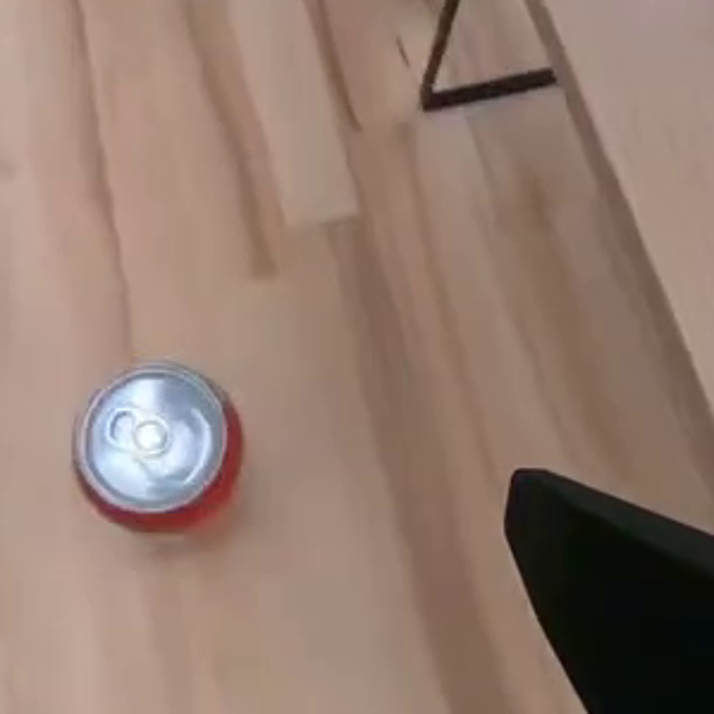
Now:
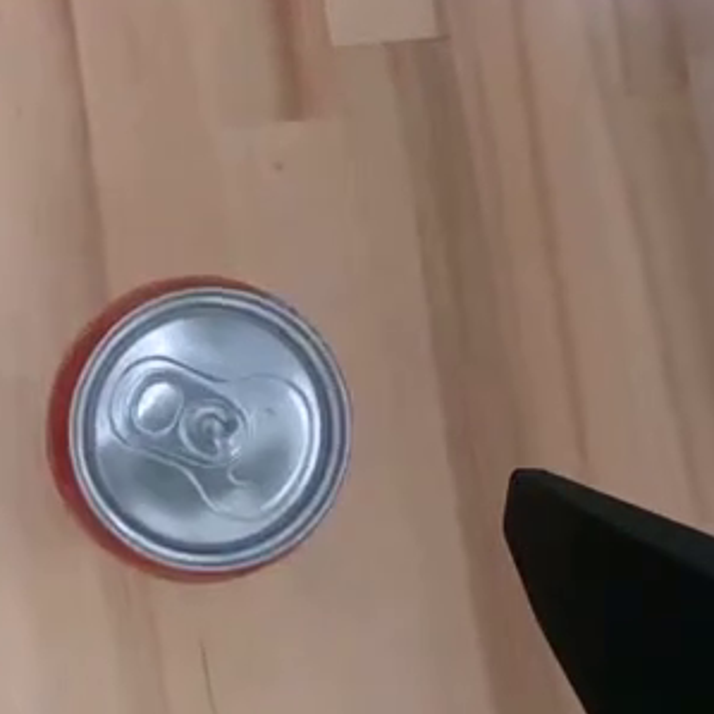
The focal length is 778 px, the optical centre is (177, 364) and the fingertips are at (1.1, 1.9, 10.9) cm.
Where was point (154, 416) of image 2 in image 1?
[121, 434]
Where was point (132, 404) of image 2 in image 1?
[110, 429]
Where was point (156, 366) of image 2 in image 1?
[123, 408]
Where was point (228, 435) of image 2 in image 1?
[160, 440]
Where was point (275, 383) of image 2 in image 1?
[187, 412]
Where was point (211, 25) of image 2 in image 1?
[205, 225]
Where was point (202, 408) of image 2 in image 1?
[145, 428]
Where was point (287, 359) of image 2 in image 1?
[195, 400]
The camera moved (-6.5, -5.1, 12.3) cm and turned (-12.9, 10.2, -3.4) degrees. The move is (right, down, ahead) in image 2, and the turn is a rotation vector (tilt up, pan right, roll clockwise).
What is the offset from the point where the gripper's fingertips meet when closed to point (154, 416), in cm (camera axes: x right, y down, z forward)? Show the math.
Same point in image 1: (121, 434)
Lens distortion: small
With the camera's turn undone = (121, 434) rotated by (12.9, -10.2, 3.4) degrees = (-22, 249)
Disparity in x = -22 - 154 = -176 px
Pixels from centre = -22 - 177 = -199 px
Depth = (focal length * move right - pixels from centre * move ahead) / disparity = (778 * (-6.5) - (-199) * 12.3) / (-176) = (-5057 - (-2447.7)) / (-176) = -2609.3 / (-176) = 14.8 cm
Right of the camera = (x - centre x) * depth / focal length = (154 - 177) * 14.8 / 778 = -0.4 cm
Down from the camera = (y - centre y) * depth / focal length = (416 - 364) * 14.8 / 778 = 1.0 cm
From the fingertips = (right, down, depth) - fingertips = (-0.4, 1.0, 14.8) - (1.1, 1.9, 10.9) = (-1.5, -0.9, 3.9) cm
Would closing now pinch that exact spot? no
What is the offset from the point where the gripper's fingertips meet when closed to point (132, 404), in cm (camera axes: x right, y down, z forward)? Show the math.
Same point in image 1: (110, 429)
Lens distortion: small
With the camera's turn undone = (110, 429) rotated by (12.9, -10.2, 3.4) degrees = (-33, 243)
Disparity in x = -33 - 132 = -165 px
Pixels from centre = -33 - 177 = -210 px
Depth = (focal length * move right - pixels from centre * move ahead) / disparity = (778 * (-6.5) - (-210) * 12.3) / (-165) = (-5057 - (-2583)) / (-165) = -2474 / (-165) = 15.0 cm
Right of the camera = (x - centre x) * depth / focal length = (132 - 177) * 15.0 / 778 = -0.9 cm
Down from the camera = (y - centre y) * depth / focal length = (404 - 364) * 15.0 / 778 = 0.8 cm
From the fingertips = (right, down, depth) - fingertips = (-0.9, 0.8, 15.0) - (1.1, 1.9, 10.9) = (-2.0, -1.1, 4.1) cm
Would closing now pinch that exact spot? no
